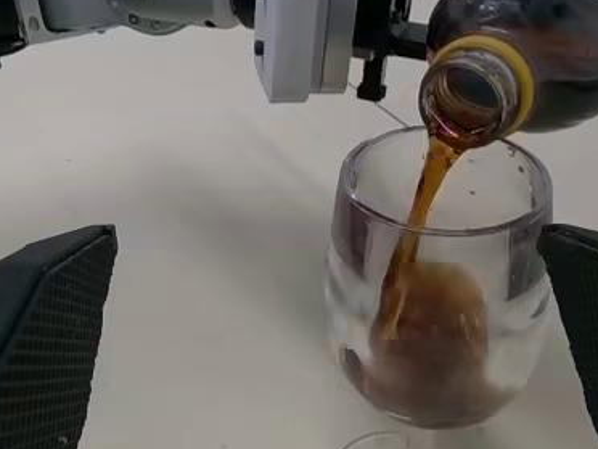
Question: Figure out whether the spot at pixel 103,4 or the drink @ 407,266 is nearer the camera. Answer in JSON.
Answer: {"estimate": "drink @ 407,266"}

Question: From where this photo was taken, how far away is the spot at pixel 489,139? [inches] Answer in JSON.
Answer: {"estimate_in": 6.9}

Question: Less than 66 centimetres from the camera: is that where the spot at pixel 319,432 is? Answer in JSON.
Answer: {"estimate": true}

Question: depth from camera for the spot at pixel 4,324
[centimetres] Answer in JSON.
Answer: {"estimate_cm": 6.5}

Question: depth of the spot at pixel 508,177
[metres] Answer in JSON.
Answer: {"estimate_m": 0.179}

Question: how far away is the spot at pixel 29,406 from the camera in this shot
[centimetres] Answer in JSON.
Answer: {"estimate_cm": 6.8}

